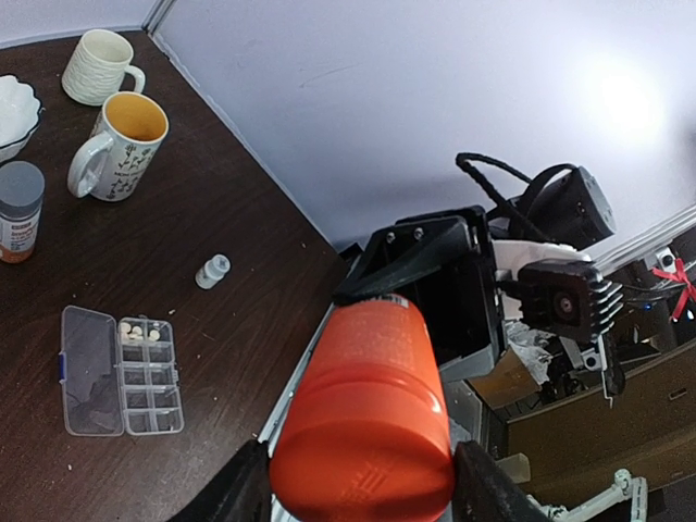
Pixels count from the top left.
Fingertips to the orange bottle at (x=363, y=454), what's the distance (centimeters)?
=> About 1.5 centimetres.
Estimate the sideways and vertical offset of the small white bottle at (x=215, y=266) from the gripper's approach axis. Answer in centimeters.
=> Left 18.3 centimetres / down 8.7 centimetres.
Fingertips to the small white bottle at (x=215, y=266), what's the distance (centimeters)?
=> About 39.2 centimetres.
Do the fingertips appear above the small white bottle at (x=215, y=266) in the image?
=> No.
